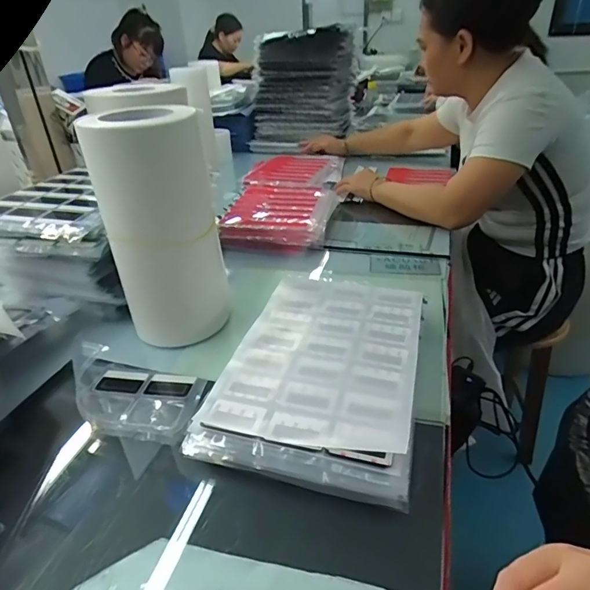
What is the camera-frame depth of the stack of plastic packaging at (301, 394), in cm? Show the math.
Edges: (181, 443), (412, 443)
Physical span parallel to the image plane ~ 26.5 cm
Span in pixels = 412 - 181 = 231 px
Focal length ~ 440 px
Depth = focal length * physical span / span in pixels = 440 * 26.5 / 231 = 50.5 cm
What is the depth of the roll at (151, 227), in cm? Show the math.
Edges: (132, 107), (183, 347)
Physical span parallel to the image plane ~ 30.3 cm
Span in pixels = sqrt((183 - 132)**2 + (347 - 107)**2) = 245 px
Depth = focal length * physical span / span in pixels = 440 * 30.3 / 245 = 54.4 cm
